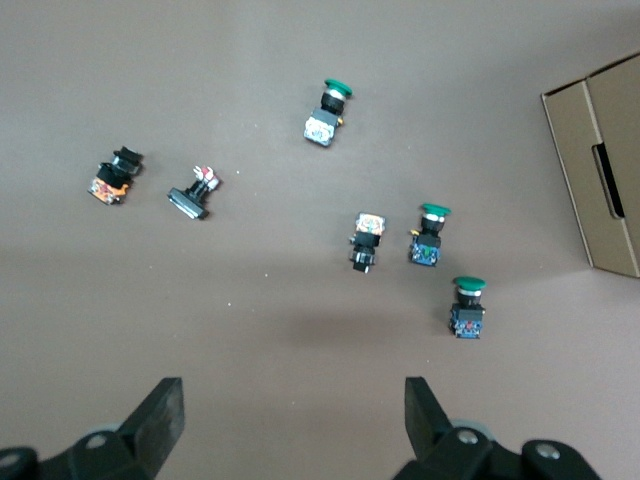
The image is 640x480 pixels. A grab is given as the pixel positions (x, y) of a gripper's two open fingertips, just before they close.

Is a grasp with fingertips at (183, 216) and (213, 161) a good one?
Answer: Yes

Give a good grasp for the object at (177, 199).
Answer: [[173, 173], [221, 219]]

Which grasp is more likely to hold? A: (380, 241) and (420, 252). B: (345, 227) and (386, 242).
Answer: B

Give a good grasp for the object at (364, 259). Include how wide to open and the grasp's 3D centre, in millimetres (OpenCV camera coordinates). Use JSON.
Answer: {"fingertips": [[343, 237], [384, 246]], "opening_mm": 55, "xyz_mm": [55, 1, 517]}

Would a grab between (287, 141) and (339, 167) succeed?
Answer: No

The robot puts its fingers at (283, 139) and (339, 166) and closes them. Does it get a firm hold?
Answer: No

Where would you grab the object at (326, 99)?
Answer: [[309, 105], [350, 126]]

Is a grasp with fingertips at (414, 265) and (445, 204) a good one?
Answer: Yes

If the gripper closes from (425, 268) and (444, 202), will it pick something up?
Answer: Yes

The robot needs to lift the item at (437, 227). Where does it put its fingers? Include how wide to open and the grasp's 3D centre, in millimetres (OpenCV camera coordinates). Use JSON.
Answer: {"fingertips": [[404, 229], [445, 237]], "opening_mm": 56, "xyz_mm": [135, -11, 512]}

